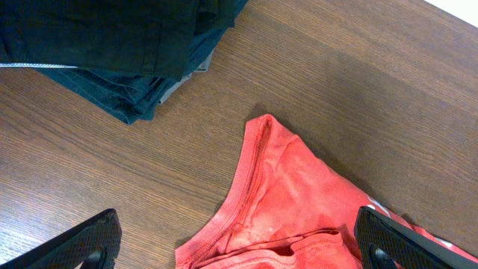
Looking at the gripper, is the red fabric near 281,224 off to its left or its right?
right
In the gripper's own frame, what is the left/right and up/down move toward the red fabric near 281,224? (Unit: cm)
right 5.2 centimetres / down 15.9 centimetres
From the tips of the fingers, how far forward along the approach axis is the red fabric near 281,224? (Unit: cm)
15.1 centimetres
